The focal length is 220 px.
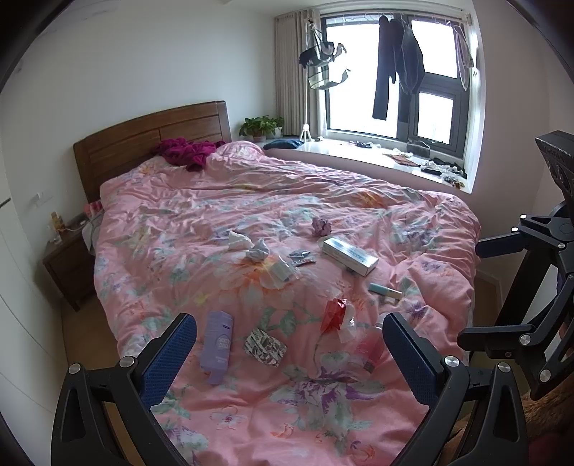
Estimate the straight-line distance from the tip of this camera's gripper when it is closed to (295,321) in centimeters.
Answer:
28.6

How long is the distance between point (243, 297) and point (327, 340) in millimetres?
186

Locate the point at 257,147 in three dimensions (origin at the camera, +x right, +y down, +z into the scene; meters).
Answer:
(-0.272, -0.881, 1.775)

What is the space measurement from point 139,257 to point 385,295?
2.484 ft

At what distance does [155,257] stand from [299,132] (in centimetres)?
223.8

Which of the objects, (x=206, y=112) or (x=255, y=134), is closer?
(x=206, y=112)

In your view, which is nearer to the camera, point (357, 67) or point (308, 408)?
point (308, 408)

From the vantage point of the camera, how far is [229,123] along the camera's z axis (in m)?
1.94

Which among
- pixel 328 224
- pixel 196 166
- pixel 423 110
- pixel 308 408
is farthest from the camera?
pixel 423 110

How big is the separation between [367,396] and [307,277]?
0.25m

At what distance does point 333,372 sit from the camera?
1.089ft

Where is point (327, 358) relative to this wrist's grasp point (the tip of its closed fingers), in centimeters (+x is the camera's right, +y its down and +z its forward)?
(6.7, 15.5, 21.4)

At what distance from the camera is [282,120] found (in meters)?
2.29

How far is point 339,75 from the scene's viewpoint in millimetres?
1600

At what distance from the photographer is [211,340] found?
371 mm

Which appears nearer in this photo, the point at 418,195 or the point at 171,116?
the point at 418,195

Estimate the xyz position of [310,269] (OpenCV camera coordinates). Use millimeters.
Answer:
(44, 42, 455)

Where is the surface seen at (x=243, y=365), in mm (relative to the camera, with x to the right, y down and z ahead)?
(-88, 223, 377)

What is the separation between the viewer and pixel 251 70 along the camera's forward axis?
1.83 meters

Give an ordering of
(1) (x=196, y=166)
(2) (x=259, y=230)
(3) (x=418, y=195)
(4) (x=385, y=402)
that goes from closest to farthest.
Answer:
(4) (x=385, y=402), (2) (x=259, y=230), (3) (x=418, y=195), (1) (x=196, y=166)

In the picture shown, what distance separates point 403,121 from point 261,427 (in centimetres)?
218.4

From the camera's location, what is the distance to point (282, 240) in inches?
25.13

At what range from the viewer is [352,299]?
42.5 cm

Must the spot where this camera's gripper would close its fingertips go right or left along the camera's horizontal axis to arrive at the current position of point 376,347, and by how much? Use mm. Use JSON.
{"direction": "right", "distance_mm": 140}

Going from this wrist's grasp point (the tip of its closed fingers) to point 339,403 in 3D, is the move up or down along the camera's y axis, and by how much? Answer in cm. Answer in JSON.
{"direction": "down", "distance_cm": 21.2}

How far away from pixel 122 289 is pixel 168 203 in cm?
57.9

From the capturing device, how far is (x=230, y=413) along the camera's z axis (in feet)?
0.96
